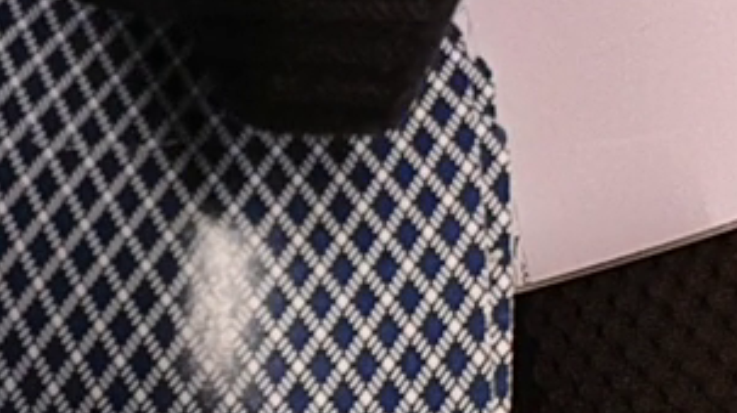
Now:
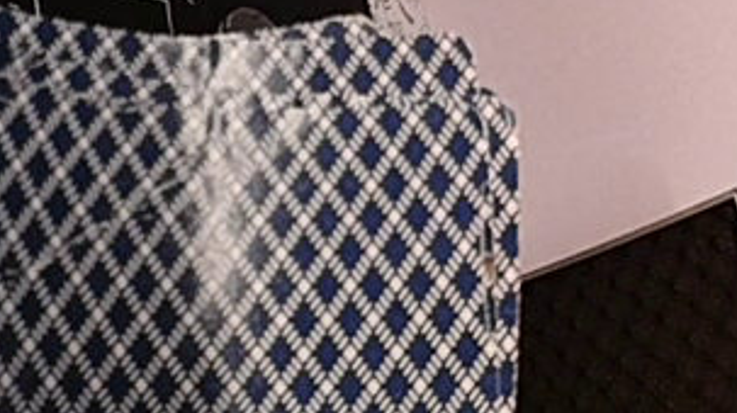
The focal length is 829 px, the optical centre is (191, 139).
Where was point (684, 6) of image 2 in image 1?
[729, 8]
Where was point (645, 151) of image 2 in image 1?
[681, 154]
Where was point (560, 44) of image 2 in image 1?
[600, 38]
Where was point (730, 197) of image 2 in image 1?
out of view
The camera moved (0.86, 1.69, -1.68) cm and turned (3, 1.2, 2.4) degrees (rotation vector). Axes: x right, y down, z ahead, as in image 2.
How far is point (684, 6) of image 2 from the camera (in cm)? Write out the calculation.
Same point in image 1: (729, 8)
Lens distortion: too large to triangulate
Depth by eye ~ 57.7 cm
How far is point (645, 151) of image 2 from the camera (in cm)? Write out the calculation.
Same point in image 1: (681, 154)
Lens distortion: too large to triangulate
Depth by eye ~ 58.9 cm
